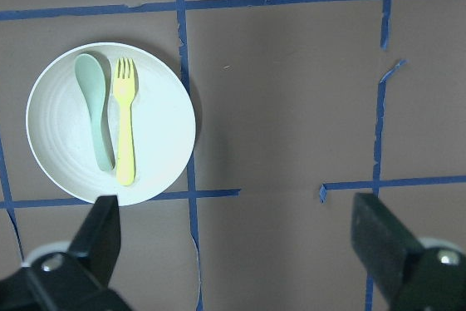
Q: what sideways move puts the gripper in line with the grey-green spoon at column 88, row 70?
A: left: 15.6 centimeters
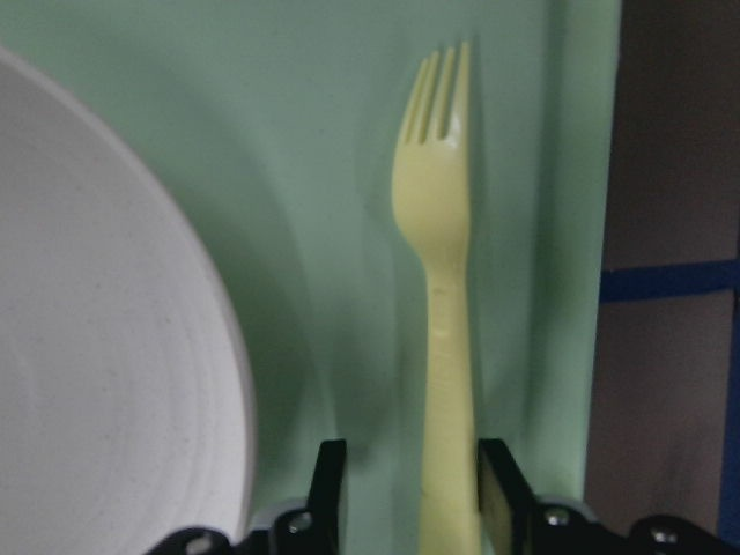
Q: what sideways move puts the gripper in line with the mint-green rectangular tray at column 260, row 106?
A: left: 4.2 centimeters
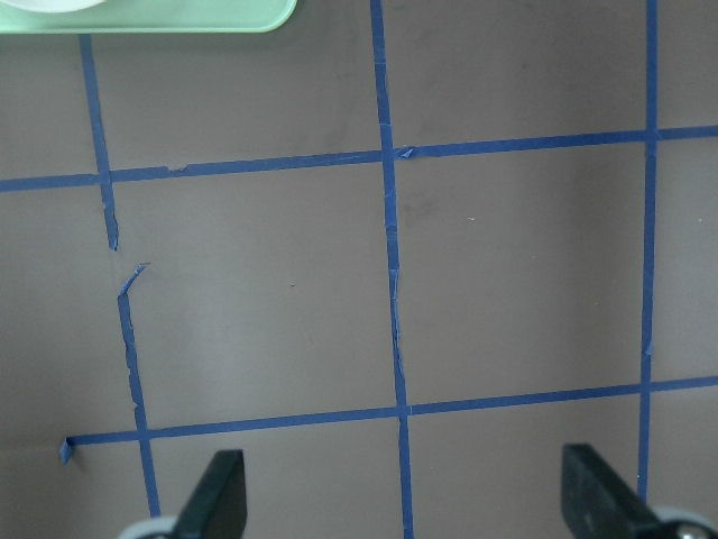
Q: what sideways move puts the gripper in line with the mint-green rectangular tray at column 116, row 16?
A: left: 21.3 centimeters
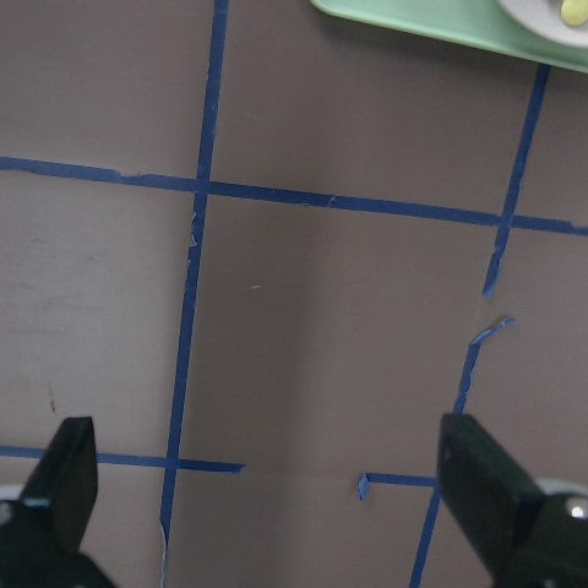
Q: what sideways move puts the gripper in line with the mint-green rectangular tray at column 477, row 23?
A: right: 16.2 centimeters
